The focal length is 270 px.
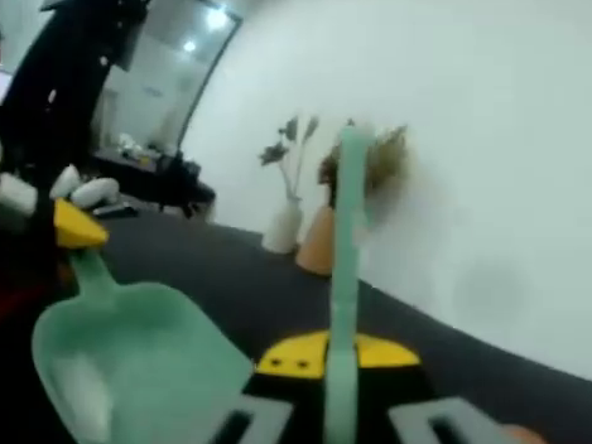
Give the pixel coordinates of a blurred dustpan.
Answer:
(138, 365)

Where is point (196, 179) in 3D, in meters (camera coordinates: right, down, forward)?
(-0.505, -0.202, 1.255)

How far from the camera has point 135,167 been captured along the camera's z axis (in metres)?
1.04

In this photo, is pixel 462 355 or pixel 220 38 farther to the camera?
pixel 220 38

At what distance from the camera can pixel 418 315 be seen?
0.45m

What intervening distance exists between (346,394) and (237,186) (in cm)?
117.0

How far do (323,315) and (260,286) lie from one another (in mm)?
101

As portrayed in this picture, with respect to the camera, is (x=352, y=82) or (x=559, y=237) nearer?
(x=559, y=237)

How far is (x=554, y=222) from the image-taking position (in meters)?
0.30

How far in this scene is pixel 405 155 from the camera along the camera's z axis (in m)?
0.57

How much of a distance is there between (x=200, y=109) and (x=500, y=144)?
7.296ft

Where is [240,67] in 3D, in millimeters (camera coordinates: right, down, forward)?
(-426, -1048, 1586)

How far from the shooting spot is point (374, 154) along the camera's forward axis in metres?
0.55

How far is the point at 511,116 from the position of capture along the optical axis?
0.38 meters

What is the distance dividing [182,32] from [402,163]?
2.44m

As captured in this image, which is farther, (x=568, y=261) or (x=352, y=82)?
(x=352, y=82)

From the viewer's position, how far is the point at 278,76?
1.14 m

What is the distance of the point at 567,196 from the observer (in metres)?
0.28
